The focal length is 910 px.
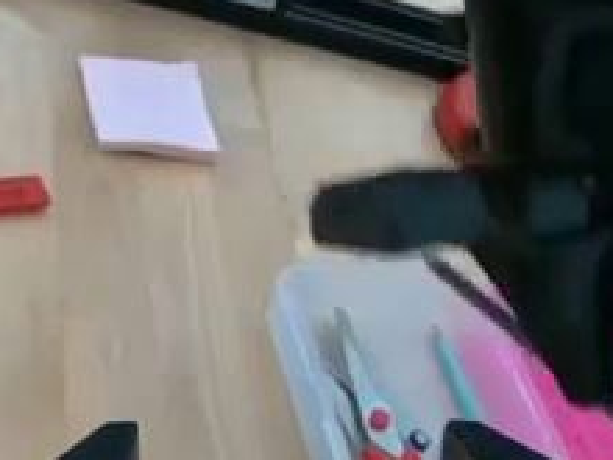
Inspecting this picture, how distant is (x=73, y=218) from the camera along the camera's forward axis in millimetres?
461

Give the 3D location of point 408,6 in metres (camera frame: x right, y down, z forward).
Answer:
(0.080, -0.181, 0.768)

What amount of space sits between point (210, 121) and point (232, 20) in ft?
0.396

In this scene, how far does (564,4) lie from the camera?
288mm

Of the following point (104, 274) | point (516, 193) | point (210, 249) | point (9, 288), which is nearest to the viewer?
point (516, 193)

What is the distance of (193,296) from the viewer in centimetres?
46.3

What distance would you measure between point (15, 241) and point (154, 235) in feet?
0.256

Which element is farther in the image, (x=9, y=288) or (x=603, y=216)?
(x=9, y=288)

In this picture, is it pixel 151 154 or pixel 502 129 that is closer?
pixel 502 129

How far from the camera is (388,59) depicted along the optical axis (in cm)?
72.0

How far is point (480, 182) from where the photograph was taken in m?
0.286

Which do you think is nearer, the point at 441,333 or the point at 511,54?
the point at 511,54

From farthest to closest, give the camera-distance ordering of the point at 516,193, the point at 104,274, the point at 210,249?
the point at 210,249 → the point at 104,274 → the point at 516,193

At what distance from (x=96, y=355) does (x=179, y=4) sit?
12.45 inches

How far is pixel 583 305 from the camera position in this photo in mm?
319

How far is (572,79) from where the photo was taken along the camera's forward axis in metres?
0.292

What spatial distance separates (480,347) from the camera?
1.663 feet

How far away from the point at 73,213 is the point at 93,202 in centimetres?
1.6

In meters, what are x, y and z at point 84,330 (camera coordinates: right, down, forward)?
(-0.105, 0.047, 0.415)

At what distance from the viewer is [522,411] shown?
1.559ft

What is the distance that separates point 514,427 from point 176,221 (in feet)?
0.686

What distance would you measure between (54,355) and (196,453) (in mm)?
78

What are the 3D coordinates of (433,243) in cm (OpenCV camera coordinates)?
(3.7, 0.5, 27.6)
